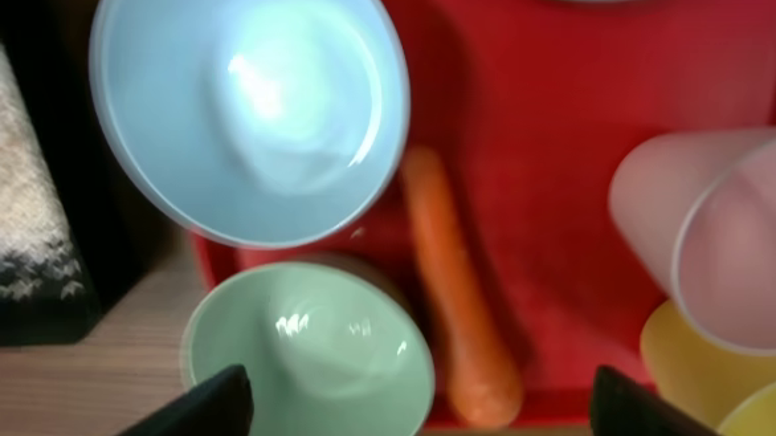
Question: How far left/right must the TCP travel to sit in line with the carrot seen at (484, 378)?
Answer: right: 3.1 cm

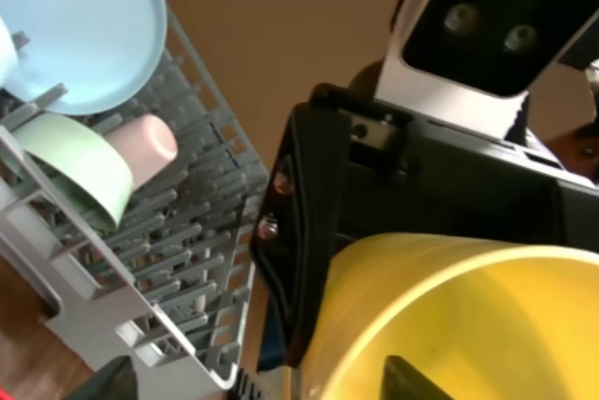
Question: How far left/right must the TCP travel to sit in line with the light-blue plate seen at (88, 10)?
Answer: left: 16.9 cm

